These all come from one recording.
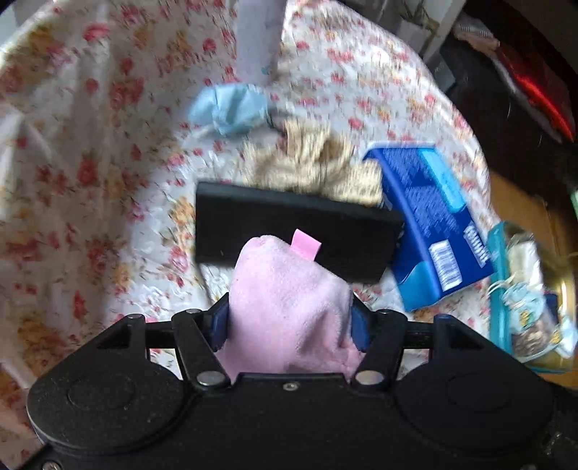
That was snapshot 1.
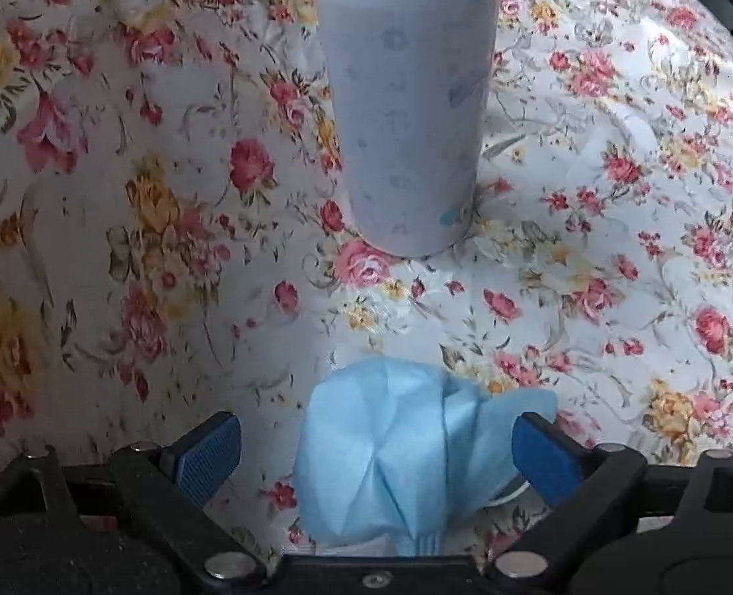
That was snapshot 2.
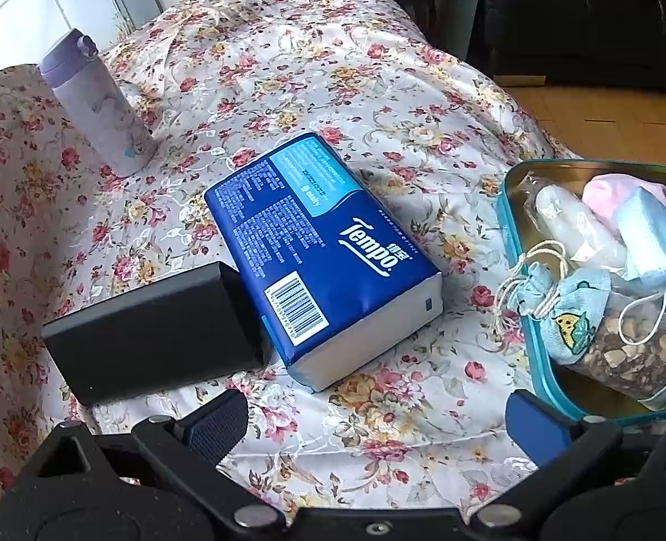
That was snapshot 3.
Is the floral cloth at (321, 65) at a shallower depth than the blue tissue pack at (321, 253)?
No.
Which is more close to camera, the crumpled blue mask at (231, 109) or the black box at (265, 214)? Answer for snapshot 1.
The black box sits closer.
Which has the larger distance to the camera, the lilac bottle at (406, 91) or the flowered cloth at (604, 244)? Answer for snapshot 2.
The flowered cloth is more distant.
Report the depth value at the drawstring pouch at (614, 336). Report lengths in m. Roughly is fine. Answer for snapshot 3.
I'd say 0.17m.
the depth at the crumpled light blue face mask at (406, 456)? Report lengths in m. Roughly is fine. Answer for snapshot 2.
Looks like 0.13m.
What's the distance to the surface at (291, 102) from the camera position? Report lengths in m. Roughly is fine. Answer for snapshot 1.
It's 0.32m away.
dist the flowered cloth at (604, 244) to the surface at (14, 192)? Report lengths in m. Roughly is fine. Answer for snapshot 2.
My estimate is 0.24m.
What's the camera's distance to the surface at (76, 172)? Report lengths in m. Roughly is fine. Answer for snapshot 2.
It's 0.12m away.
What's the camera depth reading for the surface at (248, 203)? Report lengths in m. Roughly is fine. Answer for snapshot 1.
About 0.18m.
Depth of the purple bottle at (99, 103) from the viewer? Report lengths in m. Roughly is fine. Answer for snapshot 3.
About 0.34m from the camera.
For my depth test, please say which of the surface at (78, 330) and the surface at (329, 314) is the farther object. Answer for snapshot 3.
The surface at (78, 330) is farther.
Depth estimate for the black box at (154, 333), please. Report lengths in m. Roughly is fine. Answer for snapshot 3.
Depth: 0.24m.
